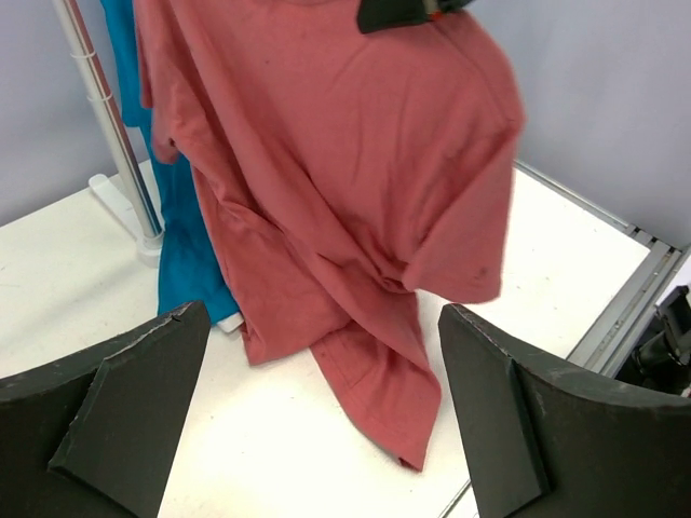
**How far away does the spot at (547, 222) sit from the point where this was shot? Roughly is fine. Tell me briefly.**
Somewhere near 705 mm.

**When you look at this photo, can you tell me which of the two, the spot at (561, 433) or the spot at (87, 352), is positioned farther away from the camera that took it? Answer in a sentence.**
The spot at (87, 352) is the farther one.

**camera to the spot at (215, 342) distance pls
Roughly is fine. Answer in a sentence.**
The spot at (215, 342) sits about 548 mm away.

**Am I right that the spot at (314, 196) is closer to the camera than the spot at (44, 234), or not? Return a boolean.**
true

**Determine whether the spot at (579, 365) is positioned at a distance of less than 790 mm from the camera. Return a boolean.**
true

**How far is the spot at (547, 222) from the spot at (215, 342)? Roughly is fine. Tell me briefly.**
Around 560 mm, point to point.

